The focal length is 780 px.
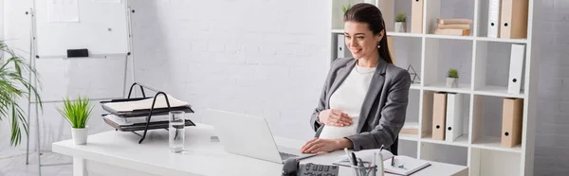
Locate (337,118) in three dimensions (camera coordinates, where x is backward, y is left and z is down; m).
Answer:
(-3.06, -0.21, 0.12)

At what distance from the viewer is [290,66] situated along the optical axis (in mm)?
4914

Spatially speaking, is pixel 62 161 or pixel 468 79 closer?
pixel 468 79

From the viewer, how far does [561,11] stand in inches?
158

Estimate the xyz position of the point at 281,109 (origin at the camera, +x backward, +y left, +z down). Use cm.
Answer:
(-502, 2, 14)

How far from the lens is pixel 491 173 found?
163 inches

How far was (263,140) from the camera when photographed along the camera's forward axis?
2637mm

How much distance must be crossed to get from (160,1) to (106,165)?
257cm

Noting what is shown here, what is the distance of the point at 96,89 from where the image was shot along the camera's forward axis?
5.58 metres

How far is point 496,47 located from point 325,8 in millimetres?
1049

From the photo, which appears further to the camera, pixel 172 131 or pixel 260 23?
pixel 260 23

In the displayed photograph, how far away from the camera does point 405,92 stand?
9.82 feet

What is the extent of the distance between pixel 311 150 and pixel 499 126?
1.86 m

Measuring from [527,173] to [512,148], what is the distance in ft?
0.52

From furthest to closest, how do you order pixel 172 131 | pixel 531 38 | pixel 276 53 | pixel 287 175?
1. pixel 276 53
2. pixel 531 38
3. pixel 172 131
4. pixel 287 175

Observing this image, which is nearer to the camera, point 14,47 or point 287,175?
point 287,175

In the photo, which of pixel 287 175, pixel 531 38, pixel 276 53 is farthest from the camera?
pixel 276 53

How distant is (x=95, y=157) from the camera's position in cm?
291

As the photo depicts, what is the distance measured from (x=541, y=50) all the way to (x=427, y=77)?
0.61 metres

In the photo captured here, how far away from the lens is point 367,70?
10.2 feet

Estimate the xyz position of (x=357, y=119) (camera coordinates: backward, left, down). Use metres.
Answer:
(-3.07, -0.28, 0.12)

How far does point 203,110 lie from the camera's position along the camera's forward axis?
533cm

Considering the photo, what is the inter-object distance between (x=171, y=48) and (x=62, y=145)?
2.38 m
